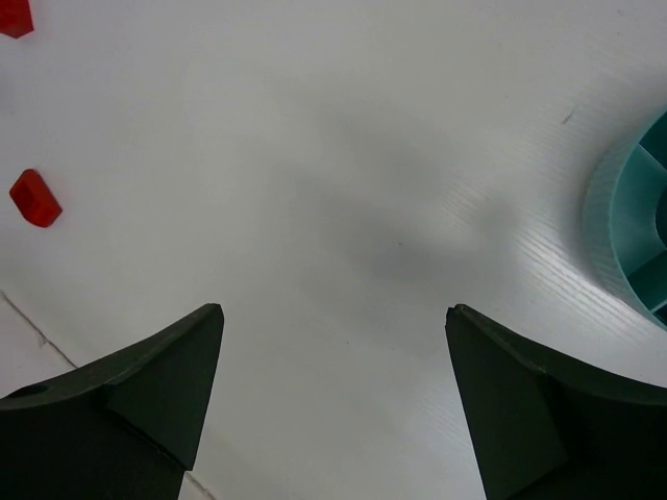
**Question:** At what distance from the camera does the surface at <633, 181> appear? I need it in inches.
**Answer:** It's 10 in away.

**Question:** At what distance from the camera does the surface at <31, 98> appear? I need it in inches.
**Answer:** It's 18 in away.

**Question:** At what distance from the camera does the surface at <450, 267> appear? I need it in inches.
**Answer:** It's 13 in away.

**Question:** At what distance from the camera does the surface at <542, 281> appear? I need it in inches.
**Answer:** It's 12 in away.

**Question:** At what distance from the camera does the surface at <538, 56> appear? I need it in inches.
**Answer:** It's 12 in away.

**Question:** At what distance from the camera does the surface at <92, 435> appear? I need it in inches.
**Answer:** It's 3 in away.

